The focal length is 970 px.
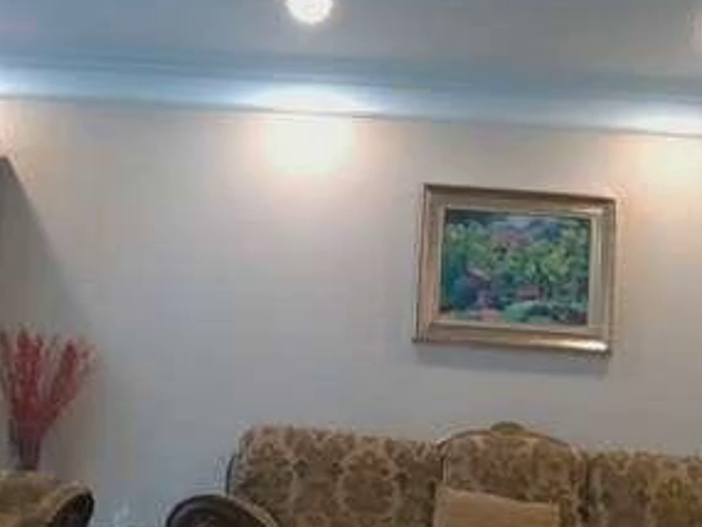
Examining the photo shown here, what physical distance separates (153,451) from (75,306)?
683mm

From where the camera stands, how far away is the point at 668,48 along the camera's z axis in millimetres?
3995

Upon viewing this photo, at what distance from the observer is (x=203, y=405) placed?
380.7 cm

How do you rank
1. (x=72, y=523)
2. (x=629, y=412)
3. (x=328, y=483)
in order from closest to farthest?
(x=72, y=523) → (x=328, y=483) → (x=629, y=412)

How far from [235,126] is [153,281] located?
0.75m

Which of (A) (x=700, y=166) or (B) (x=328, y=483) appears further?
(A) (x=700, y=166)

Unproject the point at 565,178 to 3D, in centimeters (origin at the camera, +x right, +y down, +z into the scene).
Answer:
(88.8, -34.0, 412.5)

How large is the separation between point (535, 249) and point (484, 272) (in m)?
0.23

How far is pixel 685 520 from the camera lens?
3.38 metres

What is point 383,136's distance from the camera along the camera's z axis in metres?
4.16

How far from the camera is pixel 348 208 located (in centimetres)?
406.6

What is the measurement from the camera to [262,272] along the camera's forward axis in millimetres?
3979

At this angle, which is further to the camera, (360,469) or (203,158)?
(203,158)

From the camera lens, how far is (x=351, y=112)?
419.0 cm

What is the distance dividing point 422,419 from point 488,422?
26.3 centimetres

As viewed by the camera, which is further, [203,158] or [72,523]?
[203,158]

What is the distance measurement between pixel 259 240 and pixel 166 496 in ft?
3.62

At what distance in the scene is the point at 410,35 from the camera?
13.163 feet

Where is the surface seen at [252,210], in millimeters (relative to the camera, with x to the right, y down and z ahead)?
(-405, -209, 4056)

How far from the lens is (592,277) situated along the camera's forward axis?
398.7cm

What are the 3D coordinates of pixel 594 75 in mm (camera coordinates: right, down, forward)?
(1022, -777, 4224)

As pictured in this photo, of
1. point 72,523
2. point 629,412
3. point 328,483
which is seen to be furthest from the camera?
point 629,412

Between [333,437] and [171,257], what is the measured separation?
1049 millimetres
